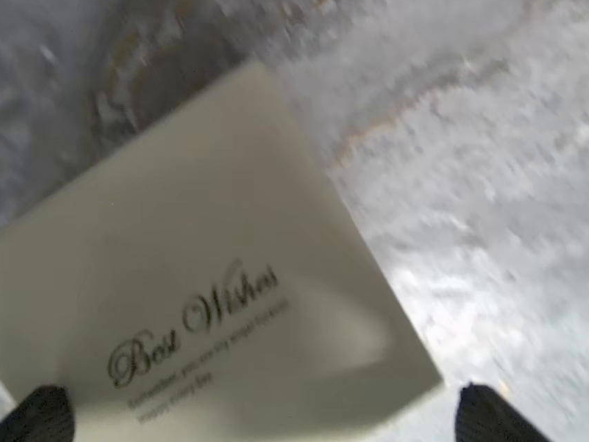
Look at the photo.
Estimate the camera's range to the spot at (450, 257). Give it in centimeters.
14.3cm from the camera.
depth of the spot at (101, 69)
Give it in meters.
The spot at (101, 69) sits about 0.118m away.
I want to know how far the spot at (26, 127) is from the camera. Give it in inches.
The camera is 4.7in from the spot at (26, 127).
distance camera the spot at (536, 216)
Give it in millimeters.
About 142mm.
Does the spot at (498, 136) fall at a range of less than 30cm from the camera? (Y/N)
Y
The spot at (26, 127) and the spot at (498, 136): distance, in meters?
Estimated: 0.131m.
